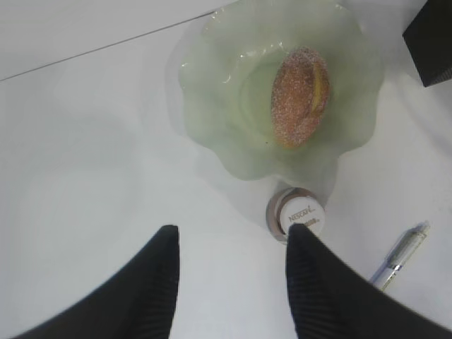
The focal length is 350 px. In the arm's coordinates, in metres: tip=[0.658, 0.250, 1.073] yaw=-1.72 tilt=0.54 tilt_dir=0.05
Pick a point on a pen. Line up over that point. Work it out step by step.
Pen: pixel (404, 250)
Going straight down, the gripper lands at: (258, 225)
Offset right in the picture: about 0.157 m
Offset up in the picture: about -0.024 m
Picture right, in the arm's axes = (cos(yaw), sin(yaw)) = (cos(-1.72), sin(-1.72)) = (-0.149, -0.989)
Picture up, in the arm's axes = (-sin(yaw), cos(yaw)) = (0.989, -0.149)
Move = offset right * picture right + offset up * picture up = 0.157 * (-0.149, -0.989) + (-0.024) * (0.989, -0.149) = (-0.047, -0.152) m
Goal = tip + move = (0.658, 0.250) + (-0.047, -0.152) = (0.611, 0.098) m
Length of the move = sqrt((-0.047)^2 + (-0.152)^2) = 0.159 m
Lined up before the move (within 0.02 m)? 0.159 >= 0.02, so no
